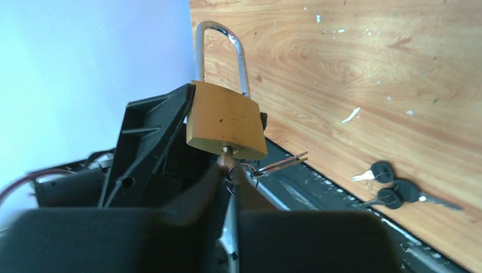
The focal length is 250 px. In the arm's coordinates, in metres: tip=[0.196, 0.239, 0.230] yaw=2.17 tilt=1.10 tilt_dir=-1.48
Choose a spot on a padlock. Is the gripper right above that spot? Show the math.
Padlock: pixel (225, 125)
Spot straight below the gripper: (262, 157)
Gap right in the image ≈ -0.009 m
Gap up in the image ≈ 0.023 m
Image right, in the arm's axes = (cos(yaw), sin(yaw)) = (cos(2.17), sin(2.17)) = (-0.564, 0.826)
Image up, in the arm's axes = (-sin(yaw), cos(yaw)) = (-0.826, -0.564)
Move = gap right × image right + gap up × image up = -0.009 × (-0.564, 0.826) + 0.023 × (-0.826, -0.564) = (-0.014, -0.020) m
New position = tip + move = (0.196, 0.239) + (-0.014, -0.020) = (0.182, 0.219) m
Length of the move = √((-0.014)² + (-0.020)²) = 0.024 m
Lined up (within 0.02 m)? 0.024 ≥ 0.02, so no
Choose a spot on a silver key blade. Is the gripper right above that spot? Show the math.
Silver key blade: pixel (426, 197)
Spot straight below the gripper: (262, 157)
Gap right in the image ≈ 0.032 m
Gap up in the image ≈ -0.088 m
Image right, in the arm's axes = (cos(yaw), sin(yaw)) = (cos(2.17), sin(2.17)) = (-0.564, 0.826)
Image up, in the arm's axes = (-sin(yaw), cos(yaw)) = (-0.826, -0.564)
Move = gap right × image right + gap up × image up = 0.032 × (-0.564, 0.826) + (-0.088) × (-0.826, -0.564) = (0.055, 0.076) m
New position = tip + move = (0.196, 0.239) + (0.055, 0.076) = (0.251, 0.315) m
Length of the move = √(0.055² + 0.076²) = 0.094 m
Lined up (within 0.02 m)? 0.094 ≥ 0.02, so no
